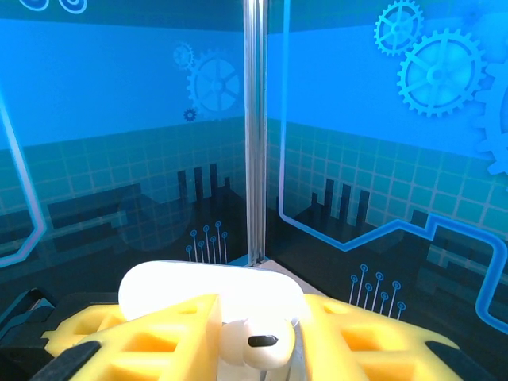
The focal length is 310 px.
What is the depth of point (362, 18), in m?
0.540
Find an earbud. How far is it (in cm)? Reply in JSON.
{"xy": [258, 343], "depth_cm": 8.8}
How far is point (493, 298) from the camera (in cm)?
48.6
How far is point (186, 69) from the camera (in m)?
0.656
